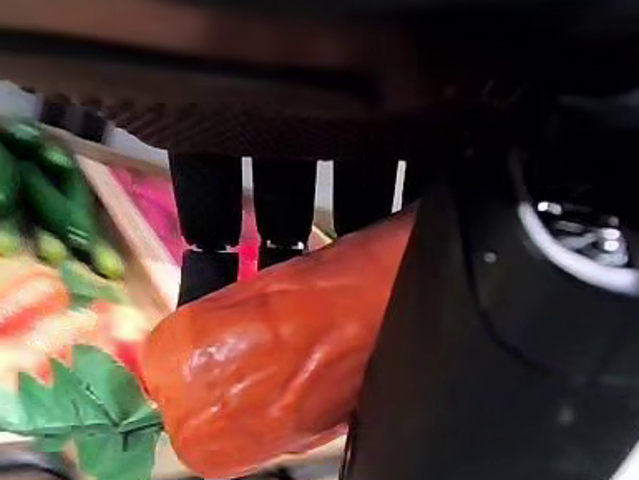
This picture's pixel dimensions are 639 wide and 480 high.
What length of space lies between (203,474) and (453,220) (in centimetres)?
7.2

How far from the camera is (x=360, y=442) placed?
0.258 ft

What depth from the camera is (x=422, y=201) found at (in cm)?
6.5

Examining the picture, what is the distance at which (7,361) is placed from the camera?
0.321m

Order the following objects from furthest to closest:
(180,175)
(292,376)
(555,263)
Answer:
(180,175), (292,376), (555,263)

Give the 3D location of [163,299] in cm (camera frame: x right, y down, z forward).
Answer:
(-14.7, 5.7, 47.3)

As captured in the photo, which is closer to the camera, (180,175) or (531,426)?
(531,426)

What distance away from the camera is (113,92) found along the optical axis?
64 millimetres

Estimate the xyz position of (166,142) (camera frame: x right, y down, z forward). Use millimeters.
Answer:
(-26, -17, 90)

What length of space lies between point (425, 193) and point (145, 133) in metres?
0.049

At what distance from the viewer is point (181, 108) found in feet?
0.236

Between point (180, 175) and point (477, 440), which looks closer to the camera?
point (477, 440)

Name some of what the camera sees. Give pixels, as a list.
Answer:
- carrot (259, 359)

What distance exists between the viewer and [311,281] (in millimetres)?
94

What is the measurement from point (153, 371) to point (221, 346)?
0.017 metres

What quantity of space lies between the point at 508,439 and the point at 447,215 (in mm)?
29

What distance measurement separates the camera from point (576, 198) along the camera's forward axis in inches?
2.42

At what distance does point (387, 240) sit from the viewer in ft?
0.317
